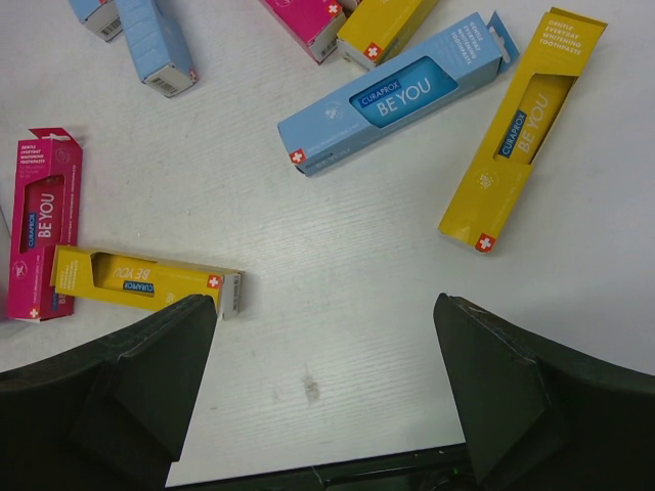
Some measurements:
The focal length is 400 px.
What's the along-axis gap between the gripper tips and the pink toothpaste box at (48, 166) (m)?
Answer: 0.195 m.
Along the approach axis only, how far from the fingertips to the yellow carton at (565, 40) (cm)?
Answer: 17.9 cm.
